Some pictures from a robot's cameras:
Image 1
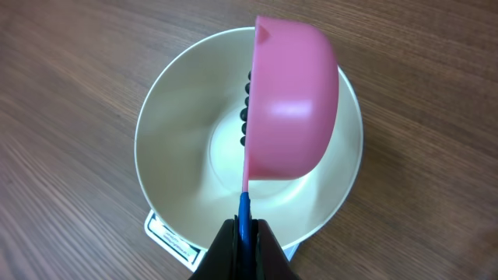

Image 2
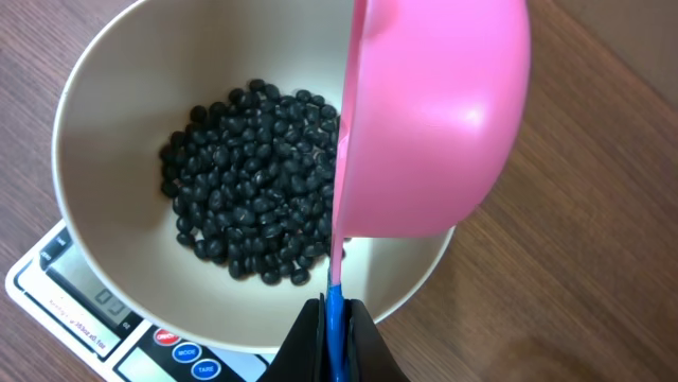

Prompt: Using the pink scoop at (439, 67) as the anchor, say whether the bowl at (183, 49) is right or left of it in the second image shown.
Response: left

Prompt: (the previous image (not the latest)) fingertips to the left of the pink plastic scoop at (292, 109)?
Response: yes

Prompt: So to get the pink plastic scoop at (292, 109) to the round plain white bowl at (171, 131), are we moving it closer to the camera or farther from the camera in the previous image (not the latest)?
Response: farther

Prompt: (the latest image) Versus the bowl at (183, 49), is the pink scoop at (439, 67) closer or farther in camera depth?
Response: closer

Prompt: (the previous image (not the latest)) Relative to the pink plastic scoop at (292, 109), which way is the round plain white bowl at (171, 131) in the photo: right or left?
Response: left

